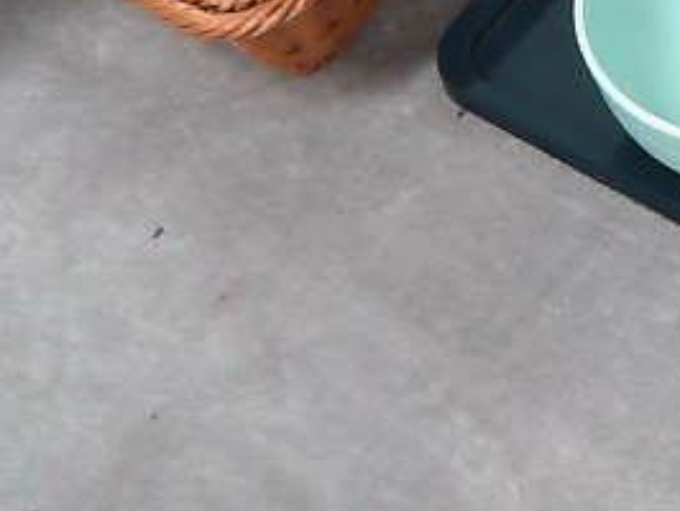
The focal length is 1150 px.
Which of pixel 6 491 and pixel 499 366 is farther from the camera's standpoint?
pixel 6 491

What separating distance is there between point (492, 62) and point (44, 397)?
203mm

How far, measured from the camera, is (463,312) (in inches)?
15.00

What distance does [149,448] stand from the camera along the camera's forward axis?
1.277ft

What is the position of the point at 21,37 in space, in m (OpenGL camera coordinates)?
(-0.138, 0.095, -0.521)

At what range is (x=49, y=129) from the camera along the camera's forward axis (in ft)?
1.593

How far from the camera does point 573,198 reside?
393 mm

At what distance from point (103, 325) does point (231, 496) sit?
9.0 centimetres

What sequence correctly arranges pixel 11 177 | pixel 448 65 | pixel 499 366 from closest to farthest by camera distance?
pixel 499 366 → pixel 448 65 → pixel 11 177

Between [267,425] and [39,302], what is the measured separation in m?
0.112

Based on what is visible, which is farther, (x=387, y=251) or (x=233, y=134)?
(x=233, y=134)

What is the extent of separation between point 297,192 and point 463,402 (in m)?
0.111

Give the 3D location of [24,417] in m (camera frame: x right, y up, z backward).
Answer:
(-0.111, -0.058, -0.412)

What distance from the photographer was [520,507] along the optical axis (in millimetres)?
339

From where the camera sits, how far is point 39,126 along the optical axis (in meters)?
0.488

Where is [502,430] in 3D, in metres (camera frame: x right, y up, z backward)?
(0.051, -0.055, -0.354)

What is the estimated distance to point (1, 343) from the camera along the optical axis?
433mm

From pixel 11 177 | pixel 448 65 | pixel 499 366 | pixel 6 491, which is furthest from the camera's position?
pixel 11 177

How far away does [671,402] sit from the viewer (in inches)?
13.49

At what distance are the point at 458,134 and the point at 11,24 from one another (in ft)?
0.729

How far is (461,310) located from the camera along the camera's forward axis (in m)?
0.381

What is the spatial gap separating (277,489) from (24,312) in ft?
0.432

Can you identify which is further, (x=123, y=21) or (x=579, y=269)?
(x=123, y=21)
